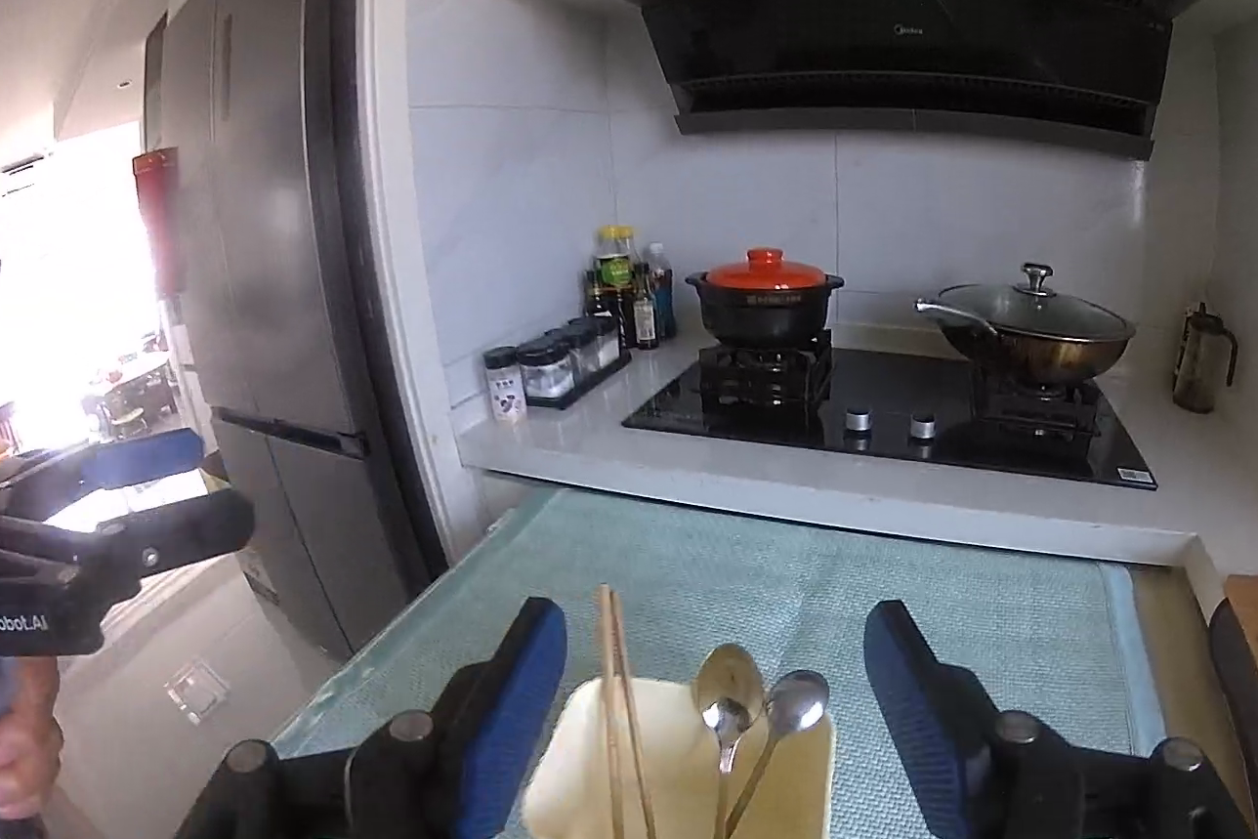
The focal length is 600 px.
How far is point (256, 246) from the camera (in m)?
0.815
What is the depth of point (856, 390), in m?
0.937
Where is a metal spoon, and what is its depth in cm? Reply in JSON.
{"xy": [730, 691], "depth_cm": 32.4}
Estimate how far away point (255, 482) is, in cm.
118.0
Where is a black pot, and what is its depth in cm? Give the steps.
Location: (751, 319)
Edges: (700, 310), (826, 312)
Size in pixels = √((826 - 700)² + (312 - 310)²) = 126 px
Physical size ≈ 19.6 cm
Depth = focal length × physical size / size in pixels = 600 × 19.6 / 126 = 93.3 cm
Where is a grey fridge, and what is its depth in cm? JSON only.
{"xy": [279, 311], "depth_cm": 84.8}
